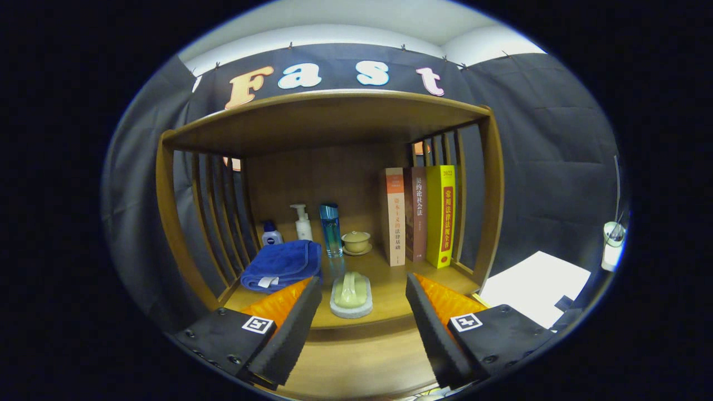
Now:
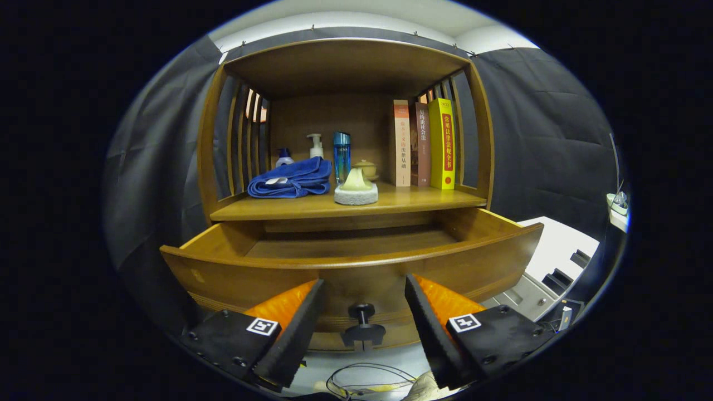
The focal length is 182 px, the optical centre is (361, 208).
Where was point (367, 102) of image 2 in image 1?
[354, 156]
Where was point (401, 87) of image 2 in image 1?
[394, 137]
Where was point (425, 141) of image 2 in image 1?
[421, 217]
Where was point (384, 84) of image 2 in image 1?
[374, 137]
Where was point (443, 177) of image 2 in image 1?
[440, 257]
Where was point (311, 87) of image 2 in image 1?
[287, 145]
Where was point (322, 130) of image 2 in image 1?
[306, 196]
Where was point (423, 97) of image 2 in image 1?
[418, 145]
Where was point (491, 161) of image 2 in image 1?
[493, 256]
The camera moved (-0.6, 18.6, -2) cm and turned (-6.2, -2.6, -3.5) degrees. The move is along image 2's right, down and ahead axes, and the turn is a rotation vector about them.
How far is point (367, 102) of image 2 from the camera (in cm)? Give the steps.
Match in image 1: (354, 156)
Lens distortion: too large to triangulate
Depth ≈ 52.8 cm
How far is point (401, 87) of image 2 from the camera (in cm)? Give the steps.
Match in image 1: (394, 137)
Lens distortion: too large to triangulate
Depth ≈ 45.1 cm
